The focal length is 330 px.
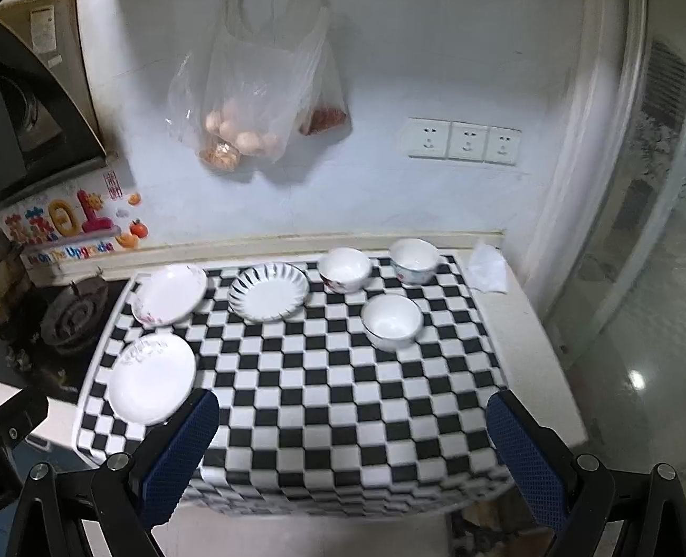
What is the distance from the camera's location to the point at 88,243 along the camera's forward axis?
0.755m

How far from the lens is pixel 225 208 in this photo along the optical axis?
72.9 cm

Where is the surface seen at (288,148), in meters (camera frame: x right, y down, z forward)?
(-0.115, -0.275, 0.637)

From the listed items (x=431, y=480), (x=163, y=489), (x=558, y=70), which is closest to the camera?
(x=163, y=489)

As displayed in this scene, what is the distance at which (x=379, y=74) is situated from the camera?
20.82 inches

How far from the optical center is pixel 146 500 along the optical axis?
0.057 m

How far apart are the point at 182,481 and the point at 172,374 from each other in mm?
565

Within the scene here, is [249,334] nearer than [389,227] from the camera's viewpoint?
Yes

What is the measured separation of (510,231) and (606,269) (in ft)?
1.014

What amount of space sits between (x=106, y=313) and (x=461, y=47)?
995 millimetres

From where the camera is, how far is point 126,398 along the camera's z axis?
49.7 centimetres

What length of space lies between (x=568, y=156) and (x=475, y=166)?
0.221 metres

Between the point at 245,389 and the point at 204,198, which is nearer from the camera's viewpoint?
the point at 245,389

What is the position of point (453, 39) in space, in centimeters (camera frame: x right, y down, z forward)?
(20.6, -46.4, 46.8)

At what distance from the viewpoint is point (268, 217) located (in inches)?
29.76

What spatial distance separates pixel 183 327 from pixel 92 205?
46.1 centimetres

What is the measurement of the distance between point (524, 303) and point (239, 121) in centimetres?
71.5

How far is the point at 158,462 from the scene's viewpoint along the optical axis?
0.226 ft

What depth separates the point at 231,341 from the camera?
61.4cm

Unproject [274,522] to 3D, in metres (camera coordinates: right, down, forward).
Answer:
(-0.257, 0.881, 0.908)

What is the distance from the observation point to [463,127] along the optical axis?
0.600 m

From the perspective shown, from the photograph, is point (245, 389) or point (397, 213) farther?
point (397, 213)

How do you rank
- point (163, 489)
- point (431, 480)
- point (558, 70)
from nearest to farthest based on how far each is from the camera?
1. point (163, 489)
2. point (431, 480)
3. point (558, 70)
